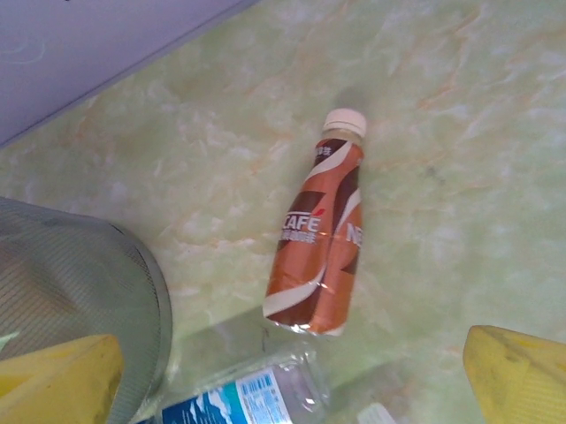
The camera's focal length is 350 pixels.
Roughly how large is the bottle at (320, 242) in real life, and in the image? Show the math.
Actual size: about 16.5 cm
Opposite edges: (299, 331), (354, 110)
Size in pixels = sqrt((354 - 299)^2 + (331 - 110)^2) = 228 px
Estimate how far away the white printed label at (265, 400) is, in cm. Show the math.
Actual size: about 2.7 cm
Opposite edges: (243, 408), (282, 395)
Size in pixels = sqrt((282 - 243)^2 + (408 - 395)^2) = 41 px
Depth = focal length * actual size / size in pixels = 350 * 2.7 / 41 = 23.0 cm
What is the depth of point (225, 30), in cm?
33.9
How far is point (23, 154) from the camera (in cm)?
39.2
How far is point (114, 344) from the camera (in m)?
0.092
